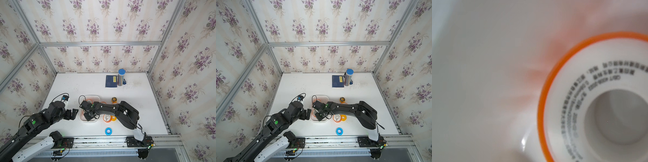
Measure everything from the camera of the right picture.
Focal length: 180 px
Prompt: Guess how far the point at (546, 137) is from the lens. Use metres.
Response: 0.07

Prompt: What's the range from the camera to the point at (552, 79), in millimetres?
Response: 74

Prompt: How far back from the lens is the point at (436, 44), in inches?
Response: 6

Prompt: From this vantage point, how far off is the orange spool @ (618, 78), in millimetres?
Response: 62

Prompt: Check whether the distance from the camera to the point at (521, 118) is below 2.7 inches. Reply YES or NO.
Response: NO

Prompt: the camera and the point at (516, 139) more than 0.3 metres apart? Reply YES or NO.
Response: NO

